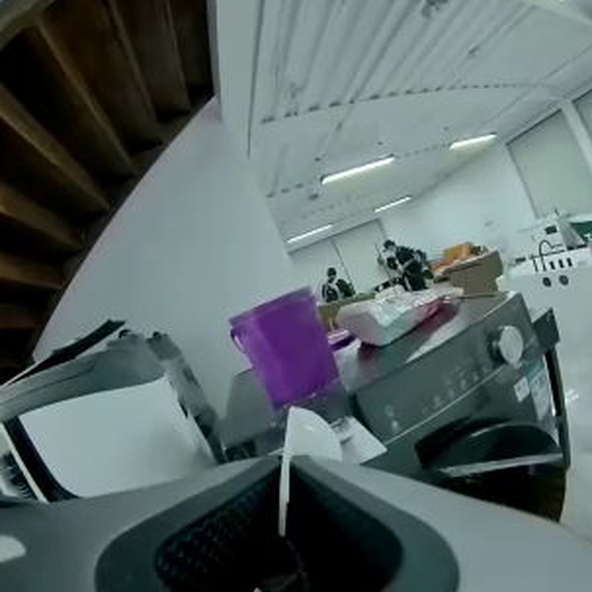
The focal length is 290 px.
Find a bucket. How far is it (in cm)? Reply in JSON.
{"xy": [282, 335], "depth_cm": 46.6}
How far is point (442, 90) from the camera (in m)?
2.676
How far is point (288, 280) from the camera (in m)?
1.964
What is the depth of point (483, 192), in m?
5.035
